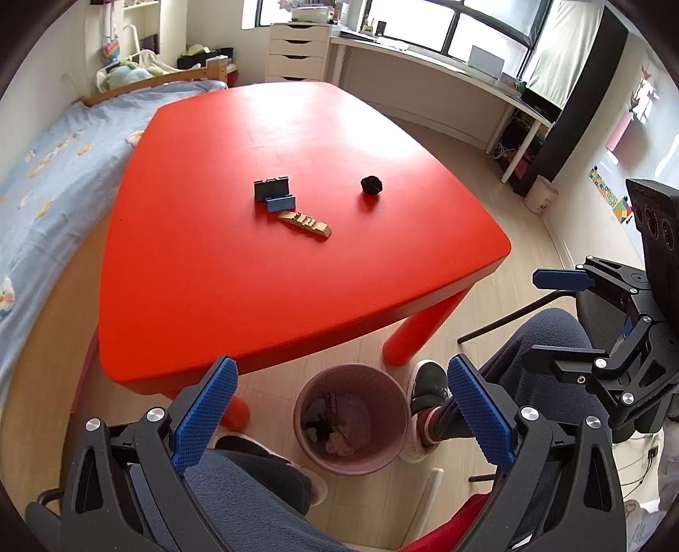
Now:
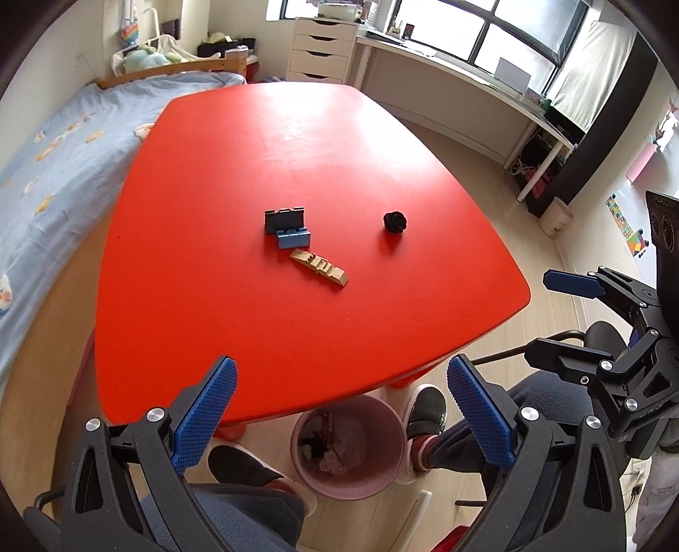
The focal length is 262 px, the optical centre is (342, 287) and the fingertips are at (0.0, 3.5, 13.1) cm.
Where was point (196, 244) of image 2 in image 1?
[192, 217]
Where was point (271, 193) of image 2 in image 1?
[259, 171]
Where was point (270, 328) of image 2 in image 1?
[263, 275]
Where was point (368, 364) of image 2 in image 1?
[356, 301]
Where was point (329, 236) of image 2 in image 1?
[312, 199]
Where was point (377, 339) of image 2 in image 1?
[362, 278]
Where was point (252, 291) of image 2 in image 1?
[246, 247]
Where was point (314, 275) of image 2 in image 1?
[300, 230]
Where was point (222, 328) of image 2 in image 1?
[219, 281]
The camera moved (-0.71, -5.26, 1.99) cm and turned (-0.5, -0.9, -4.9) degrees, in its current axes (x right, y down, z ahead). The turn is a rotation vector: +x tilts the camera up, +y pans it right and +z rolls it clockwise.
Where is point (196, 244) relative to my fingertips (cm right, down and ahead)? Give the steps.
In image 1: (192, 217)
Lens distortion: too large to triangulate
Depth ≈ 23.4 cm
Right of the camera ≈ -14.9 cm
Down from the camera ≈ -4.4 cm
Offset = (right, down, depth) - fingertips = (-14.9, -4.4, 23.4) - (0.0, 3.5, 13.1) = (-14.9, -7.9, 10.3) cm
Would the fingertips close on that exact spot? no
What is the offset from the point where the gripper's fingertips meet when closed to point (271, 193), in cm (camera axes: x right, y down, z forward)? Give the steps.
In image 1: (259, 171)
Lens distortion: too large to triangulate
Depth ≈ 29.1 cm
Right of the camera ≈ -8.5 cm
Down from the camera ≈ -11.3 cm
Offset = (right, down, depth) - fingertips = (-8.5, -11.3, 29.1) - (0.0, 3.5, 13.1) = (-8.5, -14.8, 16.0) cm
Would the fingertips close on that exact spot? no
